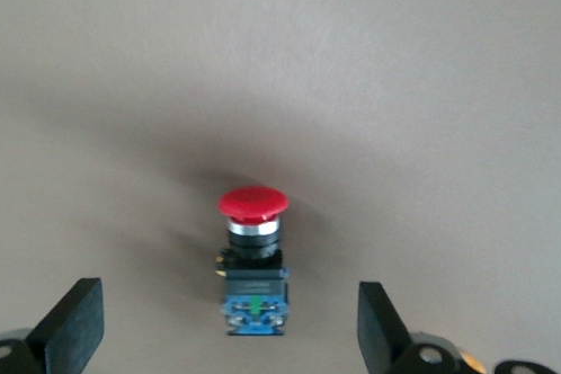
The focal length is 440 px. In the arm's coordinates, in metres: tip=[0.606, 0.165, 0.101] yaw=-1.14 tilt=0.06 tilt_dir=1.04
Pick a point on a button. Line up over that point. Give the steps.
Button: pixel (255, 258)
Going straight down, the gripper lands at: (246, 234)
Gap right in the picture ~ 0.004 m
Gap up in the picture ~ -0.014 m
Picture right, in the arm's axes = (cos(yaw), sin(yaw)) = (cos(-1.14), sin(-1.14)) = (0.418, -0.909)
Picture up, in the arm's axes = (-sin(yaw), cos(yaw)) = (0.909, 0.418)
Move = gap right * picture right + gap up * picture up = 0.004 * (0.418, -0.909) + (-0.014) * (0.909, 0.418) = (-0.011, -0.009) m
Target = tip + move = (0.606, 0.165) + (-0.011, -0.009) = (0.595, 0.156) m
Distance to move = sqrt((-0.011)**2 + (-0.009)**2) = 0.014 m
Lined up before moving (within 0.02 m)? 0.014 < 0.02, so yes
